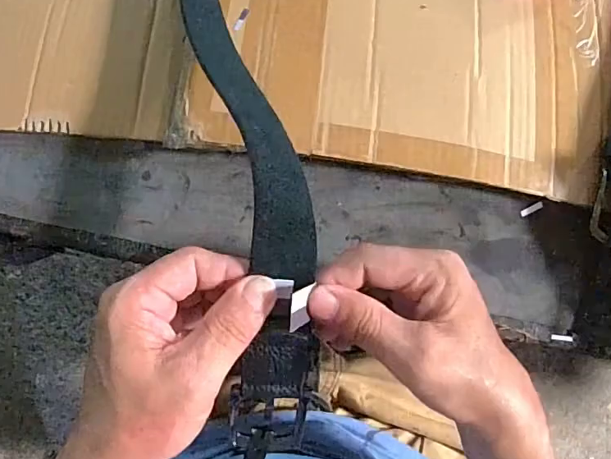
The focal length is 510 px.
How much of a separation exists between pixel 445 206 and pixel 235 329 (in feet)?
0.591

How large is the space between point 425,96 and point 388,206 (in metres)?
0.078

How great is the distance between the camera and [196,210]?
1.102 ft

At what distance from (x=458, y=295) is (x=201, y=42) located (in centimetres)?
20.3

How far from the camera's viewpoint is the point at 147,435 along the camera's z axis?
0.200 meters

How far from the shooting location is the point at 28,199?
1.106 ft

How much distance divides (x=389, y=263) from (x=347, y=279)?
0.022 meters

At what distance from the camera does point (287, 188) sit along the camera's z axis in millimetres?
247

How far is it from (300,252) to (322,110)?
0.118 m

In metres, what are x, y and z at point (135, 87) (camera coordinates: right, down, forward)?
(-0.117, -0.102, 0.335)

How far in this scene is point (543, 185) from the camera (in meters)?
0.319

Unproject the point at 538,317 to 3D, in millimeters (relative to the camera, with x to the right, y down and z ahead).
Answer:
(169, 60, 333)

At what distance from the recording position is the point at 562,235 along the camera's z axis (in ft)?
1.085

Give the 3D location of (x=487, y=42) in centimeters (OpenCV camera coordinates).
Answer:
(13.1, -12.9, 32.3)

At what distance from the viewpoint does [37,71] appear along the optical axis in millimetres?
333

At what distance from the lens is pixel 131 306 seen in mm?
213

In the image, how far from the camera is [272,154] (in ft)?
0.824
